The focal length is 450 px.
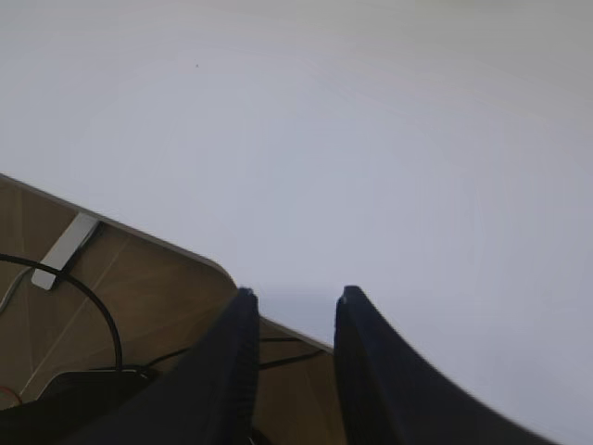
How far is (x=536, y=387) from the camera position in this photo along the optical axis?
0.295m

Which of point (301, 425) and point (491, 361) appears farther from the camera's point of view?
point (301, 425)

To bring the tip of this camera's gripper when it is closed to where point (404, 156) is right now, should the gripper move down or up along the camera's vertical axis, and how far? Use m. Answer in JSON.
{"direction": "up", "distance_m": 0.067}

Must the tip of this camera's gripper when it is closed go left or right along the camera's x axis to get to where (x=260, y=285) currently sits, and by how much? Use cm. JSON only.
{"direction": "left", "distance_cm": 2.7}

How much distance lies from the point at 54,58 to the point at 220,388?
0.509 metres

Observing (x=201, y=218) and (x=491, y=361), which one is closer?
(x=491, y=361)

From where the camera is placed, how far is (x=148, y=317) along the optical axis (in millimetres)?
1113

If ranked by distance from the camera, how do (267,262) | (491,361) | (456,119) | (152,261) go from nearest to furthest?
(491,361), (267,262), (456,119), (152,261)

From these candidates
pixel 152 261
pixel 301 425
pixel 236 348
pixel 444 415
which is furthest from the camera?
pixel 152 261

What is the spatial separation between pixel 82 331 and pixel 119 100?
840mm

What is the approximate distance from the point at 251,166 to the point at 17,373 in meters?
0.992

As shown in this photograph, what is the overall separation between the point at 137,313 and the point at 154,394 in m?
1.136

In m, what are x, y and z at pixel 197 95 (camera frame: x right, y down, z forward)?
(-0.098, -0.106, 0.443)

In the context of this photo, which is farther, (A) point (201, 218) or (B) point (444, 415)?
(A) point (201, 218)

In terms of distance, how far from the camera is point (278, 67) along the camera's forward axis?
17.97 inches

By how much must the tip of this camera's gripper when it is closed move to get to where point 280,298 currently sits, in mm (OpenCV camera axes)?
(-13, 44, 214)

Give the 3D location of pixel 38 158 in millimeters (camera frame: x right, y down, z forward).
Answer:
(-236, -42, 416)

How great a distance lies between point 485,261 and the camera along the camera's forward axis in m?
0.339

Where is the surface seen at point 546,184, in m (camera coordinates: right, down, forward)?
(0.200, -0.017, 0.371)

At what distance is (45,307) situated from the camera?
44.56 inches

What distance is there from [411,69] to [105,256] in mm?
1013

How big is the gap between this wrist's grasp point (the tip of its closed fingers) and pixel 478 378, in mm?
232

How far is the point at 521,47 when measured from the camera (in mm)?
452

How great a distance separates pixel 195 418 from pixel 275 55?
0.441m

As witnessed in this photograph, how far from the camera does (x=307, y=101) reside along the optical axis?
431 mm

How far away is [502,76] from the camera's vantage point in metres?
0.434

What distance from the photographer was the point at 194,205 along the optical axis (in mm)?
380
